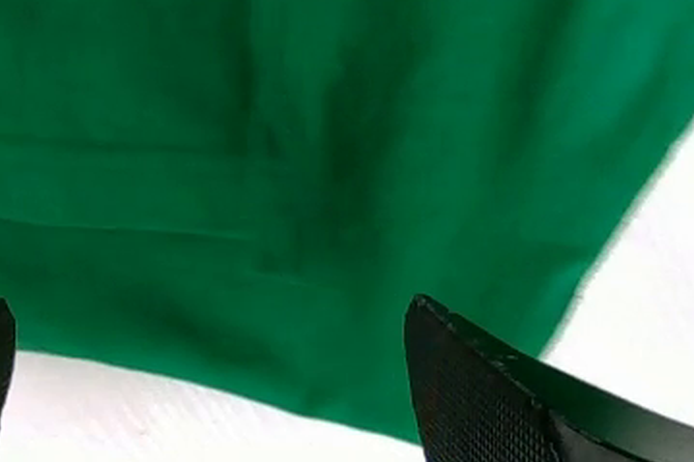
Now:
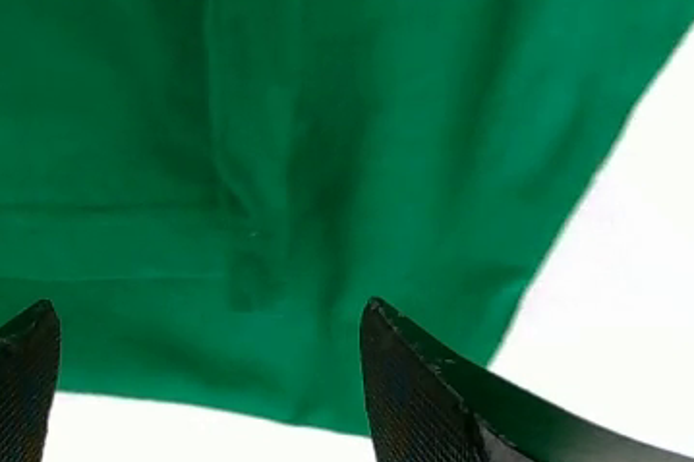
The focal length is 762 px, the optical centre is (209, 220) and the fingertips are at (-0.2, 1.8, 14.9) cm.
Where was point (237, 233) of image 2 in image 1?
[267, 183]
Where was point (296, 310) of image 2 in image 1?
[318, 278]
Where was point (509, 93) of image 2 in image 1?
[581, 40]
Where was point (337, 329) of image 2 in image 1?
[362, 305]
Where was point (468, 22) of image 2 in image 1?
out of view
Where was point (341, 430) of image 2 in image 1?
[358, 425]
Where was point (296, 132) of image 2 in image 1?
[335, 71]
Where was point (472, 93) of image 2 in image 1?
[538, 39]
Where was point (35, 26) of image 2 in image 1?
out of view
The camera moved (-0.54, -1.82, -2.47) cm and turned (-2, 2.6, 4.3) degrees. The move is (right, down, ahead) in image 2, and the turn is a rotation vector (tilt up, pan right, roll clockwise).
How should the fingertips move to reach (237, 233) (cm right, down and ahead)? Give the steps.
In image 1: (267, 183)
Lens distortion: small
Corrected for the turn = (267, 183) rotated by (2, -2.6, -4.3) degrees = (229, 153)
Shift in y = 153 - 233 = -80 px
Pixels from centre = 153 - 220 = -67 px
Depth = (focal length * move down - pixels from centre * move ahead) / shift = (762 * (-1.82) - (-67) * (-2.47)) / (-80) = (-1386.84 - 165.49) / (-80) = -1552.33 / (-80) = 19.4 cm
Right of the camera = (x - centre x) * depth / focal length = (237 - 209) * 19.4 / 762 = 0.7 cm
Down from the camera = (y - centre y) * depth / focal length = (233 - 220) * 19.4 / 762 = 0.3 cm
Offset = (right, down, depth) - fingertips = (0.7, 0.3, 19.4) - (-0.2, 1.8, 14.9) = (0.9, -1.5, 4.5) cm
Would the fingertips close on that exact spot? no
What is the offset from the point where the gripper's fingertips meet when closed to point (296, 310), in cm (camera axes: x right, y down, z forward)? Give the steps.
In image 1: (318, 278)
Lens distortion: small
Corrected for the turn = (318, 278) rotated by (2, -2.6, -4.3) degrees = (286, 244)
Shift in y = 244 - 310 = -66 px
Pixels from centre = 244 - 220 = 24 px
Depth = (focal length * move down - pixels from centre * move ahead) / shift = (762 * (-1.82) - 24 * (-2.47)) / (-66) = (-1386.84 - (-59.28)) / (-66) = -1327.56 / (-66) = 20.1 cm
Right of the camera = (x - centre x) * depth / focal length = (296 - 209) * 20.1 / 762 = 2.3 cm
Down from the camera = (y - centre y) * depth / focal length = (310 - 220) * 20.1 / 762 = 2.4 cm
Offset = (right, down, depth) - fingertips = (2.3, 2.4, 20.1) - (-0.2, 1.8, 14.9) = (2.5, 0.6, 5.2) cm
Would the fingertips close on that exact spot? no
